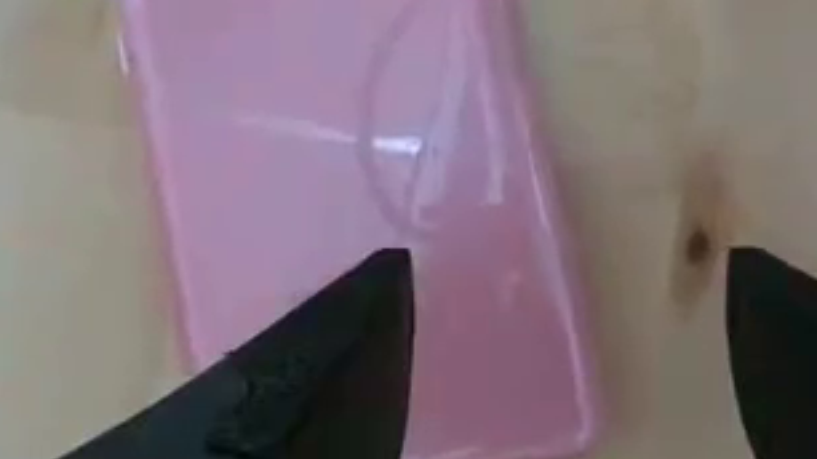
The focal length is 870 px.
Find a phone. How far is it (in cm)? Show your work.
Pixel: (343, 81)
Edge pixels: (151, 138), (515, 55)
Apparent size = sqrt((515 - 151)^2 + (138 - 55)^2) = 373 px
Physical size: about 6.9 cm
Depth = focal length * physical size / apparent size = 870 * 6.9 / 373 = 16.1 cm
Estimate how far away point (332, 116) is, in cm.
15.7
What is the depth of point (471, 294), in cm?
15.2
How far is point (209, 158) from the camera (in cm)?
15.8
